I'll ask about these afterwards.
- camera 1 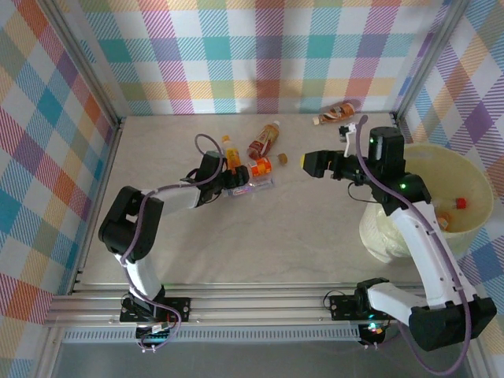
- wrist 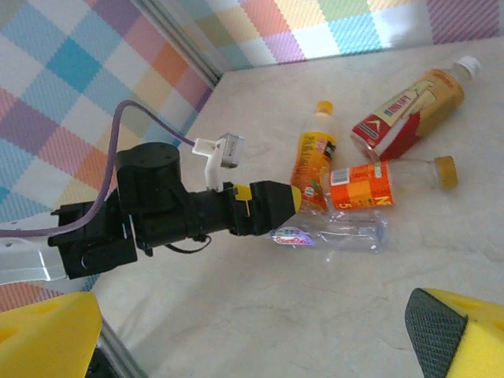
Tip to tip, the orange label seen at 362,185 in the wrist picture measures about 0.078 m.
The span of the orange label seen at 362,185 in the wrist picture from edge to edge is 0.055 m.
